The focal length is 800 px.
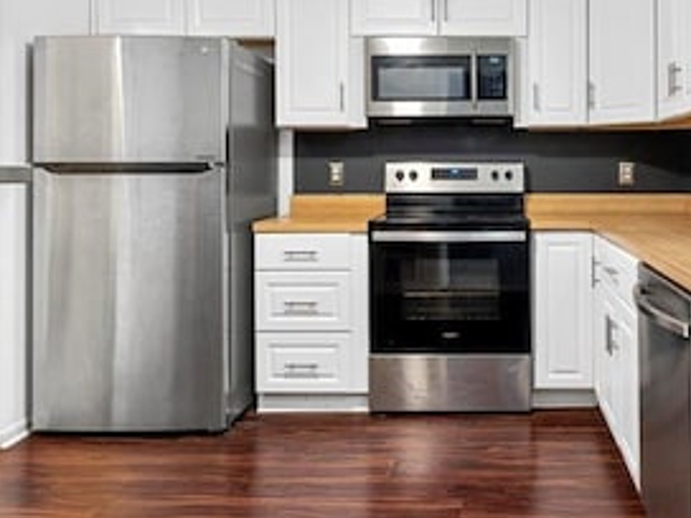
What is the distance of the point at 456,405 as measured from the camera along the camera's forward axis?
363 cm

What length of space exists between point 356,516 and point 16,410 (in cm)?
178

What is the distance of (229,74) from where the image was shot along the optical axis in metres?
3.60

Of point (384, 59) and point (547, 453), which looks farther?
point (384, 59)

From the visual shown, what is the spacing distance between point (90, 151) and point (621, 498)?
253 centimetres

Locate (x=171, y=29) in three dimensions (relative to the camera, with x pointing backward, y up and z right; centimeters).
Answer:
(-408, 112, -81)

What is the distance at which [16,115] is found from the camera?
12.1 ft

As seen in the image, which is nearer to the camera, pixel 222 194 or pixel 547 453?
pixel 547 453

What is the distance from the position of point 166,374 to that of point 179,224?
63cm

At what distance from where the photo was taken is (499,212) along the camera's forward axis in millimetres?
3950

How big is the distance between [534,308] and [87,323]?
1892 mm

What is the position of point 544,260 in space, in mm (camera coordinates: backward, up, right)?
(-3511, -9, 896)

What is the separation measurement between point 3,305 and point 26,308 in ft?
0.40

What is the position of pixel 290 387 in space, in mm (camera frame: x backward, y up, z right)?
(-3837, -570, -214)

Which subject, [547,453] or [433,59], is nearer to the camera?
[547,453]

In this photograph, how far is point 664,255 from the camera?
2091 mm

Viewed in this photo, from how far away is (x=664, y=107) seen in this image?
10.6 feet

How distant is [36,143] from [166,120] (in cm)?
55

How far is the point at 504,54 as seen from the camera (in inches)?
147

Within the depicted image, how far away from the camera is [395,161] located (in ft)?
13.6

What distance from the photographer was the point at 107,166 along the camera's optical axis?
11.9ft
